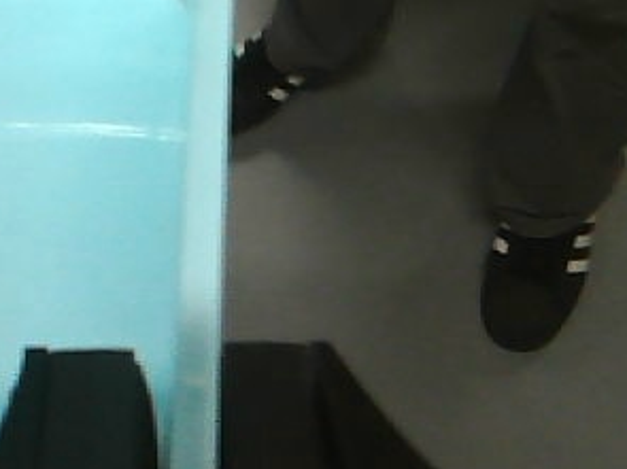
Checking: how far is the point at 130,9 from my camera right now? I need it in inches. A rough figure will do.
About 10 inches
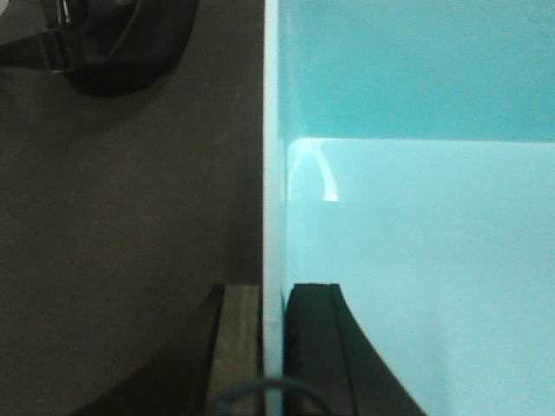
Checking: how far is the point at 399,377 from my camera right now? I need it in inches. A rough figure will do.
About 8 inches
